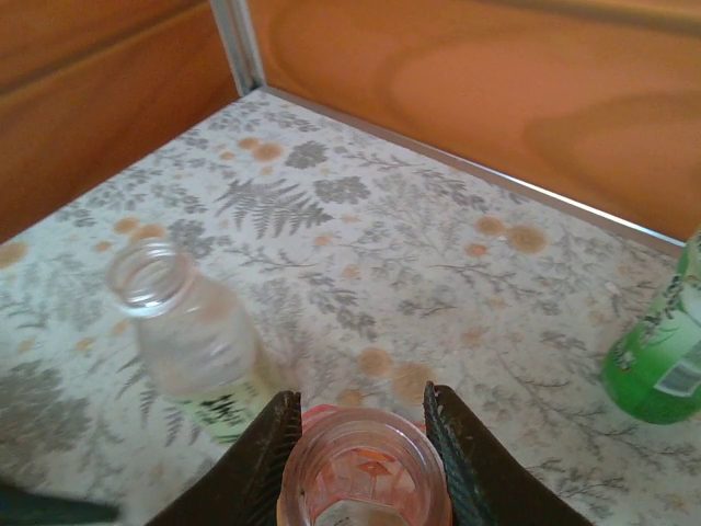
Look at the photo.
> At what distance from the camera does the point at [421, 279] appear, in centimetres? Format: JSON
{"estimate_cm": 42.9}
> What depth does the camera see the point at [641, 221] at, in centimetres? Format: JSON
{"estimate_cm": 47.0}
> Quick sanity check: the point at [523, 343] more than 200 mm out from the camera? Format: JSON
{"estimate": true}
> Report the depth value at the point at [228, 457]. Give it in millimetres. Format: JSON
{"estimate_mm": 64}
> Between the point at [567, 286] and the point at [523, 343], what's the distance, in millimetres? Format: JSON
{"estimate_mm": 82}
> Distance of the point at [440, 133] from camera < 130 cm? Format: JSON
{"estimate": true}
